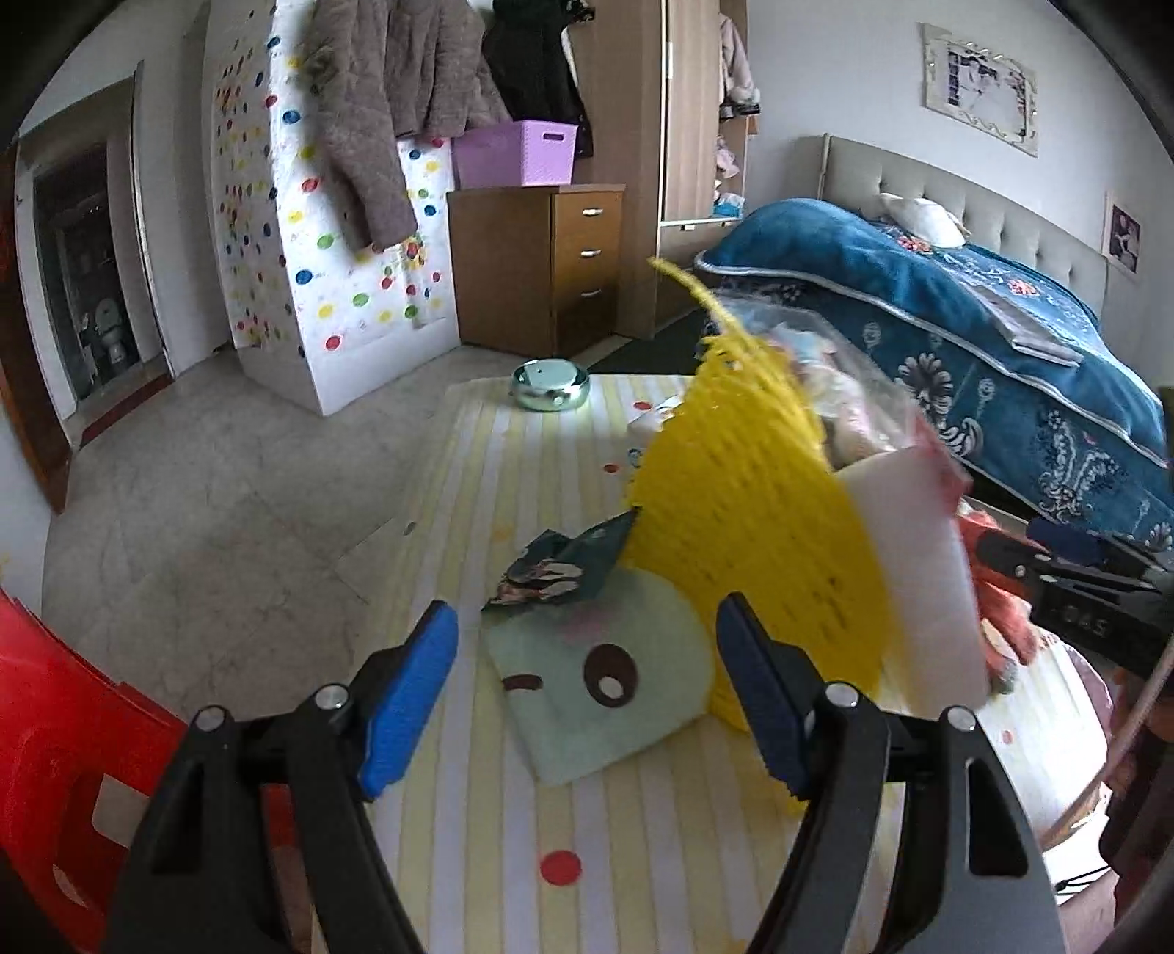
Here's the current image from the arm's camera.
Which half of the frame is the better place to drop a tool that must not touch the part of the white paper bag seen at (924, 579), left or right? left
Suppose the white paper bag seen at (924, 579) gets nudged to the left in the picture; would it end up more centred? yes
